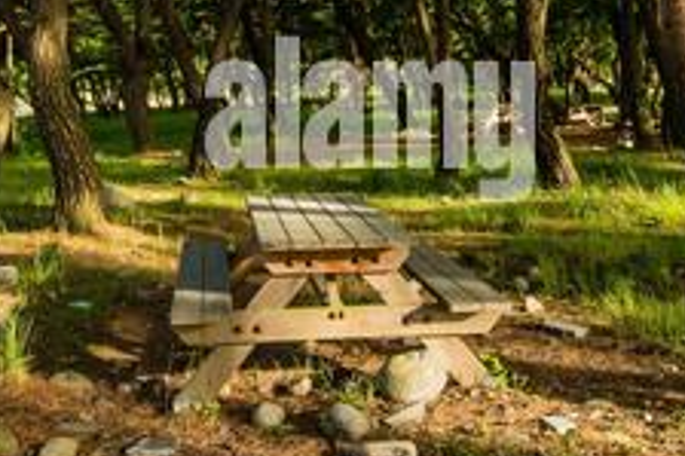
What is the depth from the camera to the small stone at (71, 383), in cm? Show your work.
Opposite edges: (51, 376), (95, 392)
Actual size parallel to the image plane ≈ 23.7 cm
Size in pixels = √((95 − 51)² + (392 − 376)²) = 47 px
Focal length ≈ 860 px
Depth = focal length × actual size / size in pixels = 860 × 23.7 / 47 = 433.7 cm
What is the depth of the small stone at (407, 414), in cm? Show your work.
Opposite edges: (385, 421), (427, 411)
Actual size parallel to the image plane ≈ 19.6 cm
Size in pixels = √((427 − 385)² + (421 − 411)²) = 43 px
Depth = focal length × actual size / size in pixels = 860 × 19.6 / 43 = 392.0 cm
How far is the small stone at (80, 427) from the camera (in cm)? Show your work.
Opposite edges: (55, 427), (99, 427)
Actual size parallel to the image plane ≈ 19.7 cm
Size in pixels = 99 − 55 = 44 px
Depth = focal length × actual size / size in pixels = 860 × 19.7 / 44 = 385.0 cm
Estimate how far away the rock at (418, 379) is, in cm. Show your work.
Opposite edges: (380, 376), (448, 376)
Actual size parallel to the image plane ≈ 32.5 cm
Size in pixels = 448 − 380 = 68 px
Depth = focal length × actual size / size in pixels = 860 × 32.5 / 68 = 411.0 cm
